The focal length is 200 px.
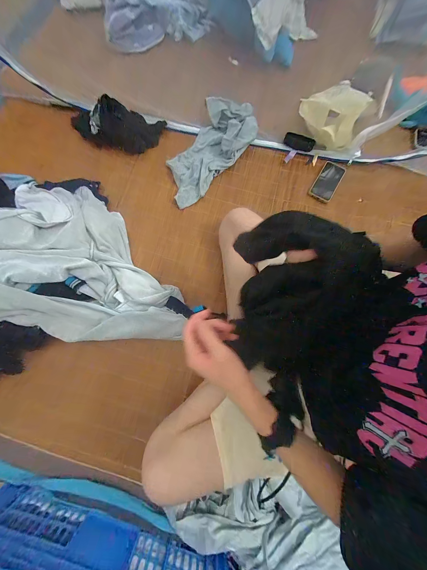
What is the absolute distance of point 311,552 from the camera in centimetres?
39.9

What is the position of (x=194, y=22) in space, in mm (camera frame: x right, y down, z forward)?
(-77, -1054, 786)

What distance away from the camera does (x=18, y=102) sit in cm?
76.0

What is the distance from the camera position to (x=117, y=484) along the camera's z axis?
0.471 metres

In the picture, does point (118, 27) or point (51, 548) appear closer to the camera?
point (51, 548)

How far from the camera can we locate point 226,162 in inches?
27.12

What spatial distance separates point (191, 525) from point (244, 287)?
18.84 inches

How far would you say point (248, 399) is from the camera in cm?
26.4

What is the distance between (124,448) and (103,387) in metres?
0.157

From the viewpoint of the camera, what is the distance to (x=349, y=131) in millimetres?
648

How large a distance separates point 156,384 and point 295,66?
139.4 centimetres

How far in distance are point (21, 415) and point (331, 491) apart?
691 millimetres

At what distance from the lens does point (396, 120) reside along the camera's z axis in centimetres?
59.8

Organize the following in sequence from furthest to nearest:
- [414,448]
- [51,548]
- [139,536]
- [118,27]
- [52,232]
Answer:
1. [118,27]
2. [52,232]
3. [139,536]
4. [51,548]
5. [414,448]

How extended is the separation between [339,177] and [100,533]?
3.876 feet

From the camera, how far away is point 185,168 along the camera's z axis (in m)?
0.679

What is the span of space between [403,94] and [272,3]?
0.534m

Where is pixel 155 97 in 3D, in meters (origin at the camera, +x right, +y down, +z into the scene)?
(-0.316, -1.022, 1.067)

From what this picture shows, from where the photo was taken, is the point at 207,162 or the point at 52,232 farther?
the point at 207,162

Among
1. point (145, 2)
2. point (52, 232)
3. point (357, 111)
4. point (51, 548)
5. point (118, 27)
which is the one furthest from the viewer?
point (118, 27)

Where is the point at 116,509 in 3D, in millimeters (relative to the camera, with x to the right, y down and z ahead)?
(-220, 509, 443)

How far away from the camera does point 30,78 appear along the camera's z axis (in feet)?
2.191

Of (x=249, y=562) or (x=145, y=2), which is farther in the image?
(x=145, y=2)
